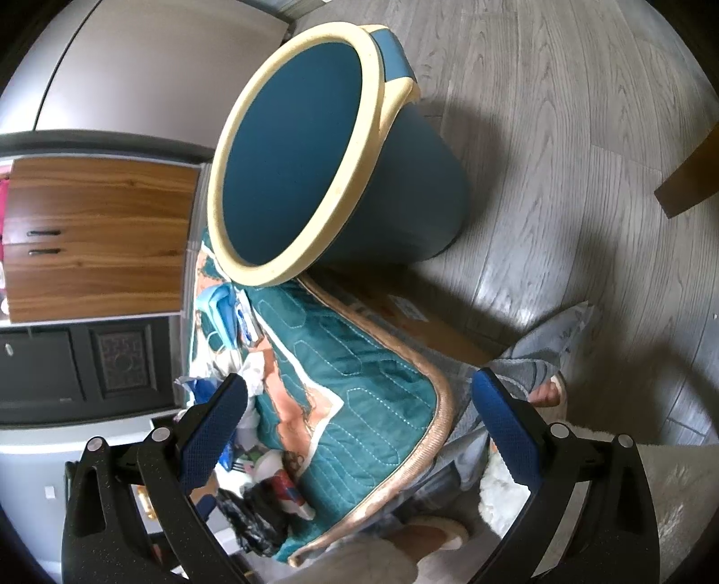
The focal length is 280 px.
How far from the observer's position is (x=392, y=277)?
0.443 m

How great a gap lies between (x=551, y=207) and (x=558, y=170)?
54mm

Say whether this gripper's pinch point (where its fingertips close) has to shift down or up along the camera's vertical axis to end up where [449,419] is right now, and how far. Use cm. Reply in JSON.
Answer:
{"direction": "down", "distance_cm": 4.5}

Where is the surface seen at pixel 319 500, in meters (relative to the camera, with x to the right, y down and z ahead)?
(-0.040, 0.199, 0.217)

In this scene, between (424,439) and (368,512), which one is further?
(368,512)

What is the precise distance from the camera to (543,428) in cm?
5.8

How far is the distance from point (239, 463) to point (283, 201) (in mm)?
345

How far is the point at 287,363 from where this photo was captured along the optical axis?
0.227 metres

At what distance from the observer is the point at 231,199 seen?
30.8 cm

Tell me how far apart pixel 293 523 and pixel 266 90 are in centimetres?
52.9

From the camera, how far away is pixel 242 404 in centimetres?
10.3

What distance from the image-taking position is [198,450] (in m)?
0.066

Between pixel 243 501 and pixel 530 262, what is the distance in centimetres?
45.6

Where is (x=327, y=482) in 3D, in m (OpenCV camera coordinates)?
(-0.030, 0.165, 0.208)

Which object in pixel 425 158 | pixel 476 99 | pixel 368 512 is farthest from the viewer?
pixel 476 99

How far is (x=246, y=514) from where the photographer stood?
22.6 centimetres

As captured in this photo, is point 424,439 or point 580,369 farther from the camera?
point 580,369

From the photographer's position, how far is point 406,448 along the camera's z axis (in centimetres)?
16.5

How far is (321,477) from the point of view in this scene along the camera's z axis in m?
0.213

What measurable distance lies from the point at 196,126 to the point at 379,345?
83.3cm

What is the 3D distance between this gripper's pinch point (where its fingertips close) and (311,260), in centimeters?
8.6

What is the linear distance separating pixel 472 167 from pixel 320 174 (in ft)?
0.753

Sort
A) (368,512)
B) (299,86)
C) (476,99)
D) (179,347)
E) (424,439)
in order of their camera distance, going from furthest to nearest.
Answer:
(179,347) > (476,99) > (299,86) > (368,512) > (424,439)

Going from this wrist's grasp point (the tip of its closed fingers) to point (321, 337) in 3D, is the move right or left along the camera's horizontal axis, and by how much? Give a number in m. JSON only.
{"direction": "left", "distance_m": 0.031}

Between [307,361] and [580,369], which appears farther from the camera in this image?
[580,369]

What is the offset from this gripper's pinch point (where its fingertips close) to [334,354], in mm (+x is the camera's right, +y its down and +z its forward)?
(-20, 6, 75)

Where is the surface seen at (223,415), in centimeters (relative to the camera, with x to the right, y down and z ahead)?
(-5.1, 4.3, 8.7)
